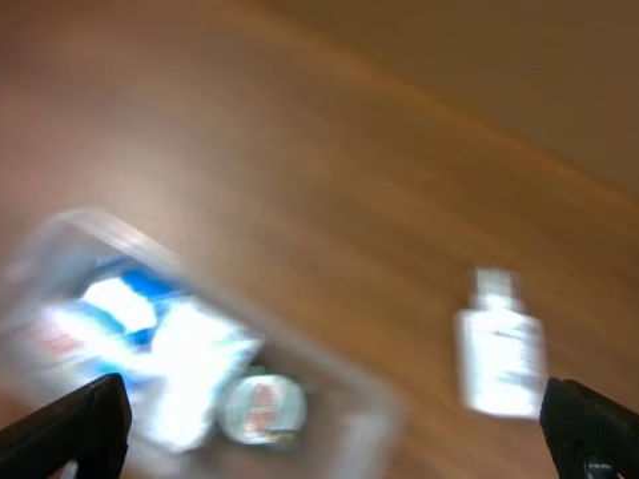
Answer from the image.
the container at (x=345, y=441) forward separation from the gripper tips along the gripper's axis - 21 cm
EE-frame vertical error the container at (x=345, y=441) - 27 cm down
